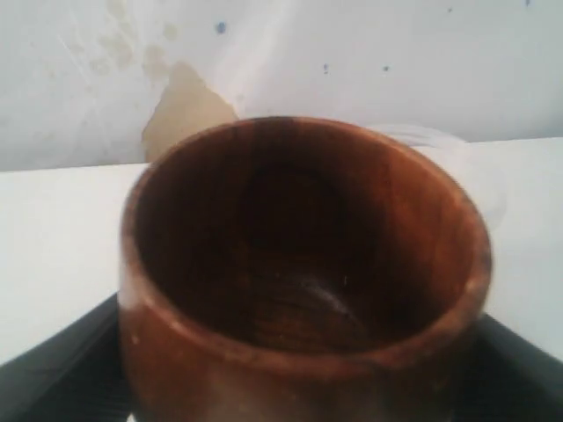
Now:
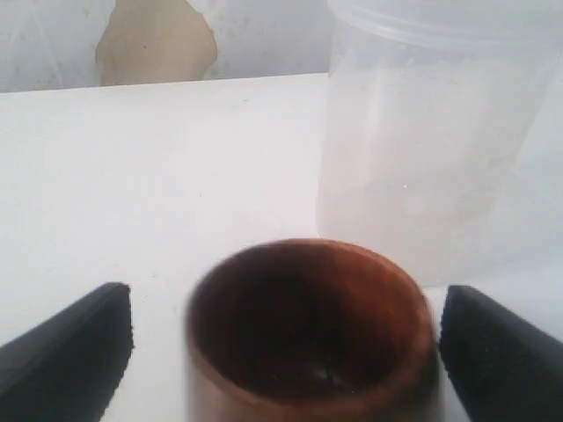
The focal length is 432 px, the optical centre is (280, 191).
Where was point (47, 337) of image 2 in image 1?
on the gripper
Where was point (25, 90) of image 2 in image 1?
[81, 163]
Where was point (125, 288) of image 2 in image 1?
on the gripper
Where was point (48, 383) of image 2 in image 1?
on the gripper
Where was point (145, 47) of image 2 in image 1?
[182, 130]
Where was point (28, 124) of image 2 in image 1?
[86, 201]
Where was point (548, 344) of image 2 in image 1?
on the gripper
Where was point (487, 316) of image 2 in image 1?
on the gripper
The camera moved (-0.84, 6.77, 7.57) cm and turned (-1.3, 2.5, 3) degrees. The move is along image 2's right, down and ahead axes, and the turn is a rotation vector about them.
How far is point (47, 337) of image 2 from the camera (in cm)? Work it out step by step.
In image 1: it moves with the camera, so can't triangulate
Depth by eye ≈ 8.6 cm
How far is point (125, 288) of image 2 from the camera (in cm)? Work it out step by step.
In image 1: it moves with the camera, so can't triangulate
Depth by eye ≈ 11.4 cm
